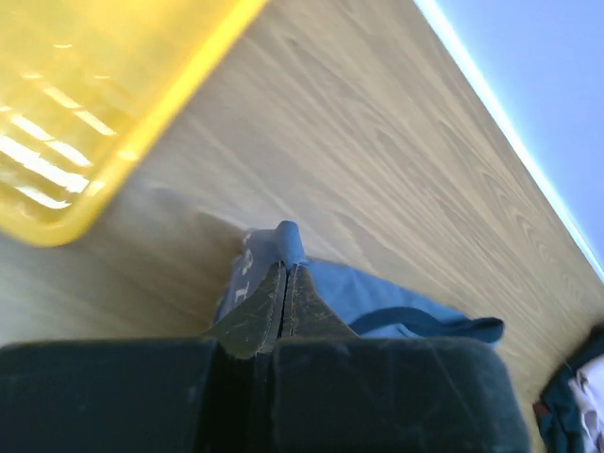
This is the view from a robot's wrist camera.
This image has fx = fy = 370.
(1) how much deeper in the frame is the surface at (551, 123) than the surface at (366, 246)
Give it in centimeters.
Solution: 7.2
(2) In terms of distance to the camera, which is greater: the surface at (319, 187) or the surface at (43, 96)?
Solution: surface at (319, 187)
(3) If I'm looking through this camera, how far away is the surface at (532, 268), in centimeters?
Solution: 52.2
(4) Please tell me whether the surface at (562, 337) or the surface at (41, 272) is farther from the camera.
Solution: surface at (562, 337)
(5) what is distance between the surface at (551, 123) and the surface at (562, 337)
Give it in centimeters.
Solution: 34.8
